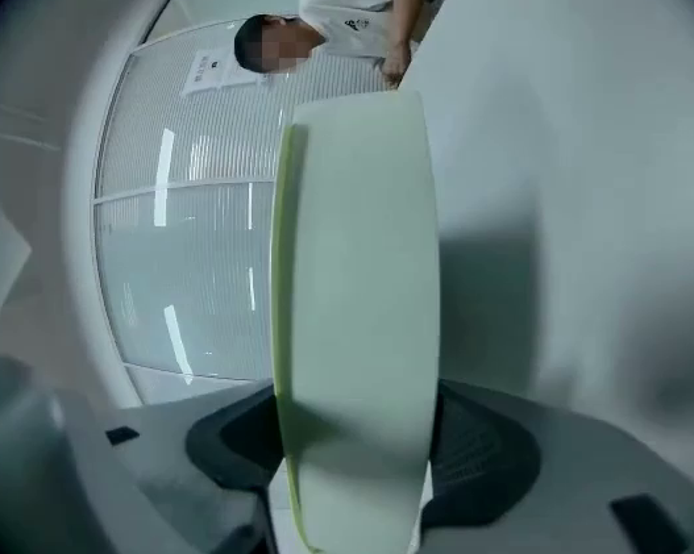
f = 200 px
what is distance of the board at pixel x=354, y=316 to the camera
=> About 6.6 cm.
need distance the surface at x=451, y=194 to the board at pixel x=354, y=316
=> About 20.6 cm.
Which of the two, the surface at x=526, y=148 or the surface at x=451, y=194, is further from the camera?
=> The surface at x=451, y=194.
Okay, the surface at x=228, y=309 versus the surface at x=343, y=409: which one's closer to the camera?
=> The surface at x=343, y=409.
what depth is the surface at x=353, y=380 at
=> About 6.6 cm.
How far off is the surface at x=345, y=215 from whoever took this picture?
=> About 6.7 cm.
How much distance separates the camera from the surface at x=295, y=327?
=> About 6.8 cm.
